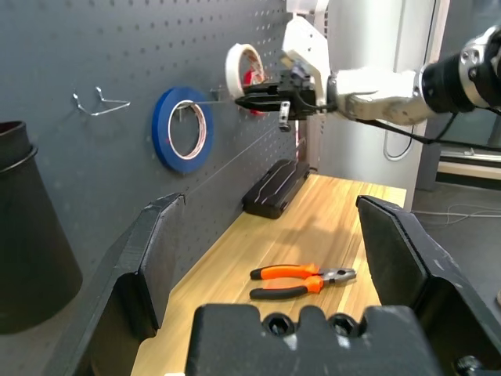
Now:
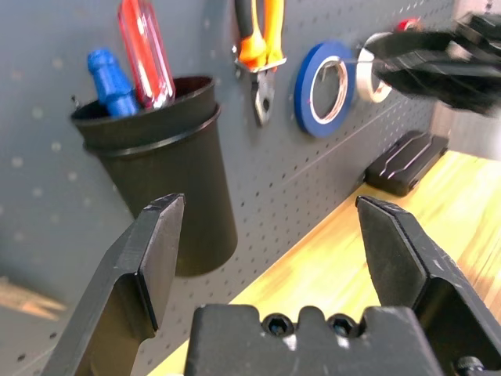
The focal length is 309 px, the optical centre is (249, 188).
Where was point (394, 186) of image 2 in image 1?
[267, 210]
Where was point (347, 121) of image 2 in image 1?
[214, 156]
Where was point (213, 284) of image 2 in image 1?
hidden
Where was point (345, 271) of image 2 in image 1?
[228, 296]
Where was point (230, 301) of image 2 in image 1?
hidden
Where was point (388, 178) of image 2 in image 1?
[262, 203]
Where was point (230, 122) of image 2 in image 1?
[81, 165]
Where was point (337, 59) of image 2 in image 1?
[191, 101]
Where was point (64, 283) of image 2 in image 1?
out of view
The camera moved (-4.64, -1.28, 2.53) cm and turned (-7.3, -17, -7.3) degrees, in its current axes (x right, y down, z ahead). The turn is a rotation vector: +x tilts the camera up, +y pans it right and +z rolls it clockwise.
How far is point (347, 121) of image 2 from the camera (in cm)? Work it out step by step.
In image 1: (214, 156)
Lens distortion: small
Without the rotation = (214, 156) rotated by (7.3, 17, 7.3) degrees = (314, 116)
Shift in x = 314 - 347 = -33 px
Pixels from centre = 314 - 249 = 65 px
Depth = (focal length · move right - pixels from centre · move ahead) / shift = (309 · (-4.64) - 65 · 2.53) / (-33) = (-1433.76 - 164.45) / (-33) = -1598.21 / (-33) = 48.4 cm
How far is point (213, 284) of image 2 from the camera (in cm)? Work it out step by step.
In image 1: hidden, so can't triangulate
Depth ≈ 38.0 cm
